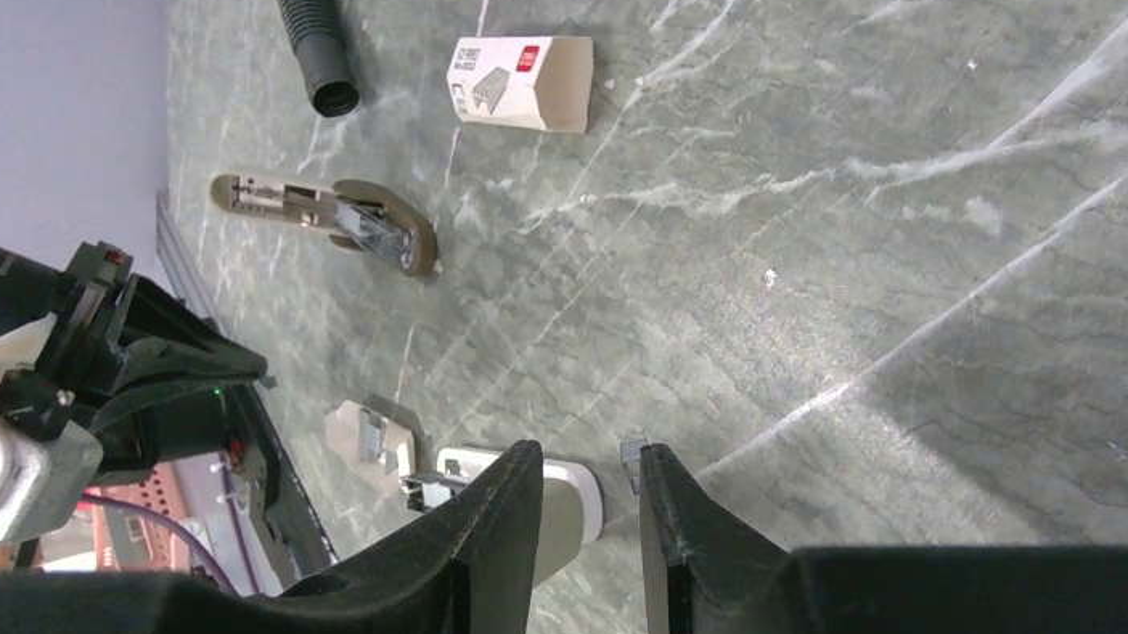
How wide is the small labelled box at 516,76 where the fingers would close on it (millimeters)? Digits only.

27

Give me the depth of the small labelled box at 516,76. Report lengths in millimeters. Digits only.

217

